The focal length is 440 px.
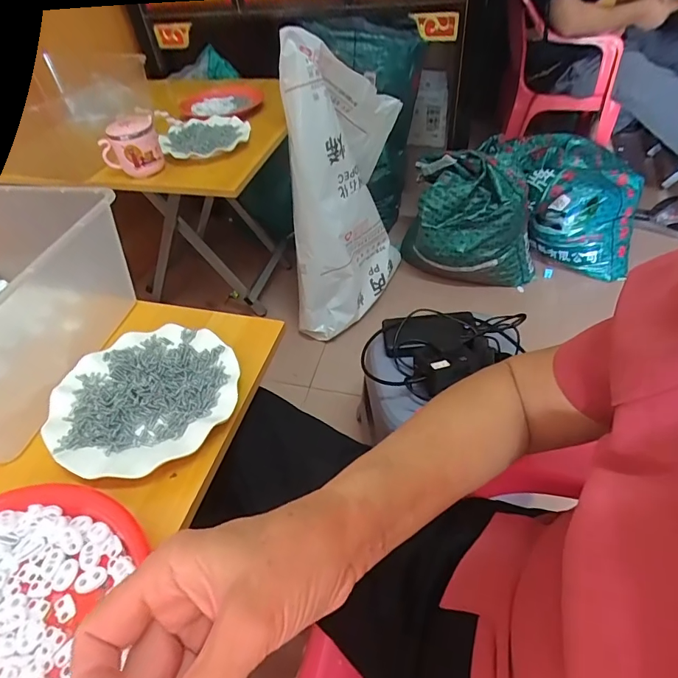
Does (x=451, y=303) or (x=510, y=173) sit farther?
(x=451, y=303)

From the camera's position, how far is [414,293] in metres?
1.27

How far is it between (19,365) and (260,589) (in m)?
0.44

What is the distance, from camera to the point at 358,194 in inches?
38.32

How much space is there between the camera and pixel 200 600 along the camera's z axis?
0.617 ft

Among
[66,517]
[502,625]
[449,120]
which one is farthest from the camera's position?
[449,120]

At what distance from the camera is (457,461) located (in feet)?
0.93

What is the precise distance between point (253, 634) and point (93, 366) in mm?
381

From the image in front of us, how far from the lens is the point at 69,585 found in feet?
1.10

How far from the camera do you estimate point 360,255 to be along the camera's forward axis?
1060 mm

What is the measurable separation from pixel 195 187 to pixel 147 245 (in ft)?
1.33

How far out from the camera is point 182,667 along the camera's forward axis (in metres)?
0.19

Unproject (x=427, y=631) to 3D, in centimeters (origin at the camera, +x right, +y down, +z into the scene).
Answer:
(8.0, 26.4, 39.6)

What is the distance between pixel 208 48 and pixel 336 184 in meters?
0.56

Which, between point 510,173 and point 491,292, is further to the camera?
point 491,292

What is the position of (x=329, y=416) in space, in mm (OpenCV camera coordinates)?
(-23, 177, 1001)

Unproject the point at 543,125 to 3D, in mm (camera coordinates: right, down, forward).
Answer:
(608, -634, 1304)

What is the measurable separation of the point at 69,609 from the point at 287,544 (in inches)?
9.72

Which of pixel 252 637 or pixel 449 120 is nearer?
pixel 252 637

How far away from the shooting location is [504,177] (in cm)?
103.8

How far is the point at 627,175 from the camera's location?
41.62 inches

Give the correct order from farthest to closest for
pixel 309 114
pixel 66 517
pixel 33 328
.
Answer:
pixel 309 114, pixel 33 328, pixel 66 517

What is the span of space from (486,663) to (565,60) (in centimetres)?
123.7
